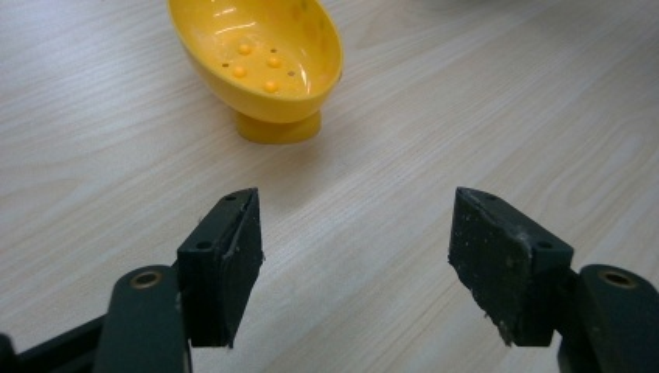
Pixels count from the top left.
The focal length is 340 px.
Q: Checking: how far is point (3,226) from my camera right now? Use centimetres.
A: Approximately 15.4 centimetres
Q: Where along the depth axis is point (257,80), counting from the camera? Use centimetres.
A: Approximately 19.1 centimetres
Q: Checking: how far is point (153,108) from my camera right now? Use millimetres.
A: Approximately 203 millimetres
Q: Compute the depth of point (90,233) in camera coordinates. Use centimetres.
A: Approximately 15.7 centimetres
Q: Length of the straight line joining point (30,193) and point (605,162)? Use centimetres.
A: Approximately 34.4 centimetres
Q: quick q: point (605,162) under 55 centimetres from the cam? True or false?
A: True
